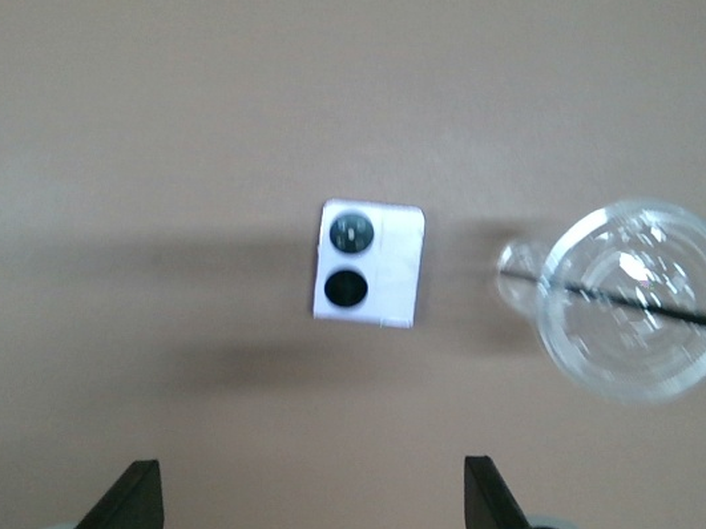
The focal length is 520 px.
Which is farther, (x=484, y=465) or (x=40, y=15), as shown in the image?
(x=40, y=15)

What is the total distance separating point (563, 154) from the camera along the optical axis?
38.4 centimetres

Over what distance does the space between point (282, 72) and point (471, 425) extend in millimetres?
305

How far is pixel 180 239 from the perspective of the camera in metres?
0.39

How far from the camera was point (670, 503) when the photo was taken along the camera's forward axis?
406 mm

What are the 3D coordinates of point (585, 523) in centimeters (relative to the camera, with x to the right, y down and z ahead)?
(18.7, 20.8, 40.7)

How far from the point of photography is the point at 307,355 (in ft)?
1.30

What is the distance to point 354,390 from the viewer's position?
398 millimetres

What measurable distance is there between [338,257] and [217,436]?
0.563ft

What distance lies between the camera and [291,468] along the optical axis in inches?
15.85

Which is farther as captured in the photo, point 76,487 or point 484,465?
point 76,487

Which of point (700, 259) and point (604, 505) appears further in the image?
point (604, 505)

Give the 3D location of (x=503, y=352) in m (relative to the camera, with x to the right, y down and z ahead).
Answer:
(0.116, 0.068, 0.396)

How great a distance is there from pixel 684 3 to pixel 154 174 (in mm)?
405

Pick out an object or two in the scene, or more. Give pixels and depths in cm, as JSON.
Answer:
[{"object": "phone", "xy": [368, 262], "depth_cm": 38.5}, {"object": "jug", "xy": [637, 298], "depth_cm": 25.9}]

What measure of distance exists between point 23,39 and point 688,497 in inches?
24.44

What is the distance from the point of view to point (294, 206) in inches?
15.22

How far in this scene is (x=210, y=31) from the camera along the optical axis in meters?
0.38
